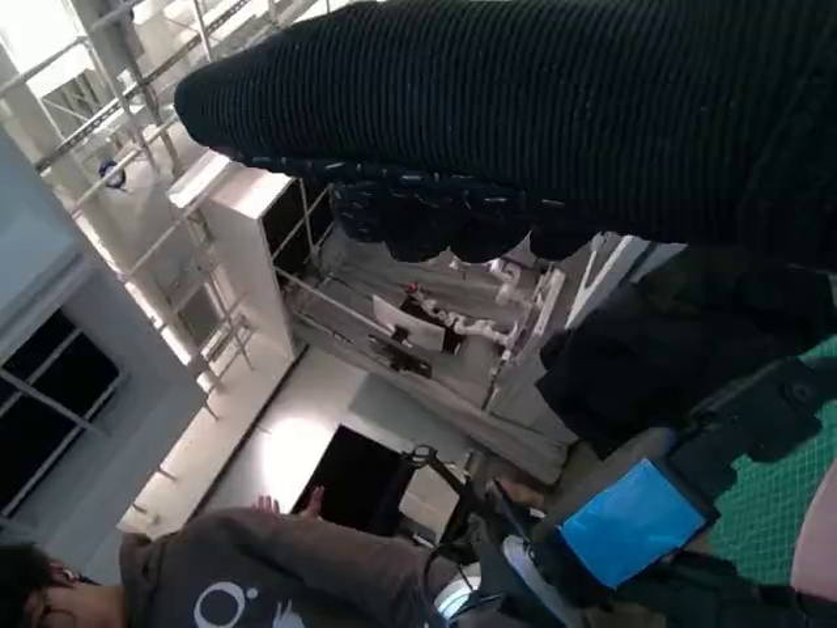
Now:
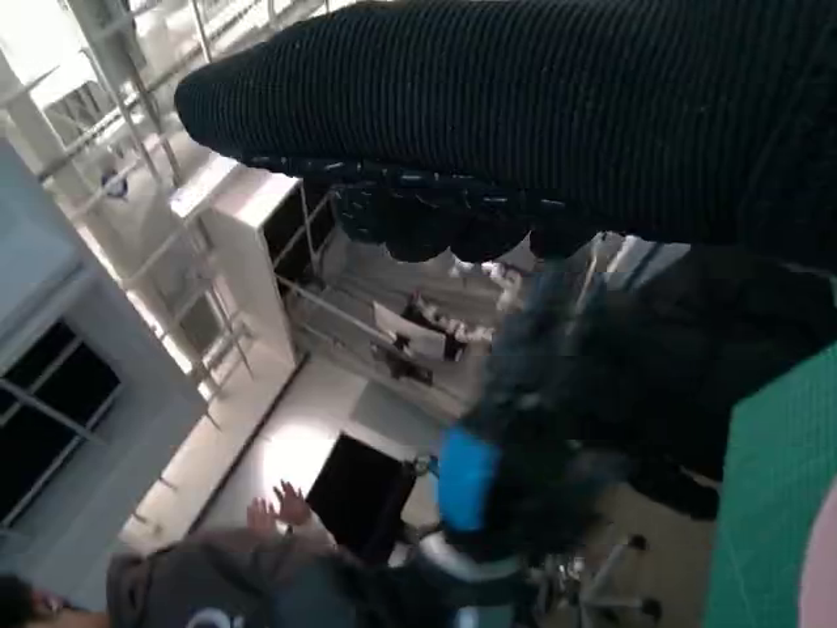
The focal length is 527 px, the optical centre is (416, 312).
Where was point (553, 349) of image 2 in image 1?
moved
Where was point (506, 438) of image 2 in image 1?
moved
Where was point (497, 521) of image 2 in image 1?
moved
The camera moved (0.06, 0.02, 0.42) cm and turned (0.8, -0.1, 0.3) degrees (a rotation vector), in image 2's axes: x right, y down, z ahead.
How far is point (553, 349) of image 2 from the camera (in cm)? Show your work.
Same point in image 1: it moved, so can't triangulate
Depth ≈ 22.2 cm
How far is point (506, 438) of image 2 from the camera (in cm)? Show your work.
Same point in image 1: it moved, so can't triangulate
Depth ≈ 22.7 cm
